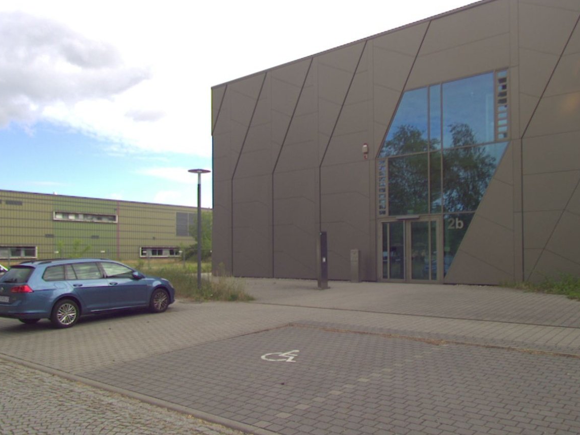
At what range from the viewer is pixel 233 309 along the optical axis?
13.1m

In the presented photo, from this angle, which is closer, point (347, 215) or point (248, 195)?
point (347, 215)

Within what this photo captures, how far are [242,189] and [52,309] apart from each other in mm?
15420

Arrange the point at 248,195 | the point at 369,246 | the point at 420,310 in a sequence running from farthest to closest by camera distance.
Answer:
the point at 248,195 > the point at 369,246 > the point at 420,310

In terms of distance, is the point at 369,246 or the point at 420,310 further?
the point at 369,246

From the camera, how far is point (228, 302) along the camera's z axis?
585 inches

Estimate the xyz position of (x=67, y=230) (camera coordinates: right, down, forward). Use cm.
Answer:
(-3389, 184, 7570)

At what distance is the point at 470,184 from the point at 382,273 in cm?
2451

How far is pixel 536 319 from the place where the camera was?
10318 mm

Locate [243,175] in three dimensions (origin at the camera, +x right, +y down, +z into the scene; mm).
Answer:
(-2330, -2028, 25289)

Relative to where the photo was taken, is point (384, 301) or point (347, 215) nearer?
point (384, 301)

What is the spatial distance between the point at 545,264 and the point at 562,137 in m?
3.96

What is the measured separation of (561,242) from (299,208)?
1061cm

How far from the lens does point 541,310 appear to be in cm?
1149

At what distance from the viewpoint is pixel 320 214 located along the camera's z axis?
22391 mm

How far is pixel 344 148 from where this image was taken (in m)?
21.8

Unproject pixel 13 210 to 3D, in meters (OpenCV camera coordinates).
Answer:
(-38.84, -0.91, 69.60)

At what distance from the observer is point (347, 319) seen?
10.9 meters

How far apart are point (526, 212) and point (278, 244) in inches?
426

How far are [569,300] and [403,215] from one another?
303 inches

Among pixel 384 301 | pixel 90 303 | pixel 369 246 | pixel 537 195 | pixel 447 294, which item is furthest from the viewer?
pixel 369 246

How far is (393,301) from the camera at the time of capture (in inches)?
554

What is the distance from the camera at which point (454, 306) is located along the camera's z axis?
12711 millimetres
